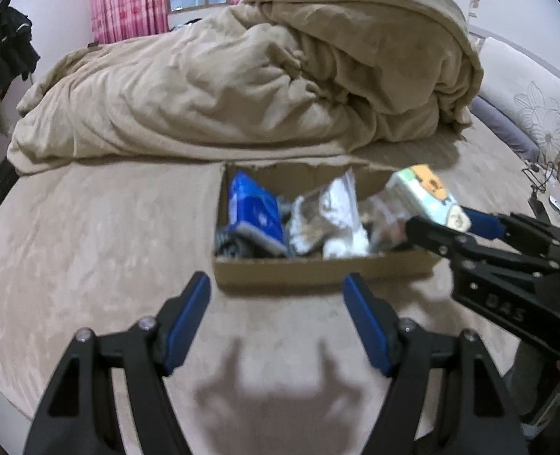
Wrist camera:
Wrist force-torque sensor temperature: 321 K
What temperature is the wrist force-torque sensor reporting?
The wrist force-torque sensor is reporting 321 K.

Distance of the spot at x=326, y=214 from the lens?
8.9 inches

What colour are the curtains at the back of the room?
Pink

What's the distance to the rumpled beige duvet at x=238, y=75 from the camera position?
11.2 inches

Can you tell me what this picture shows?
Black robot arms with blue-padded grippers are over a bed, where an open box of packaged items sits in front of a bunched-up cover, and the arm on the right is at a small colourful pack.

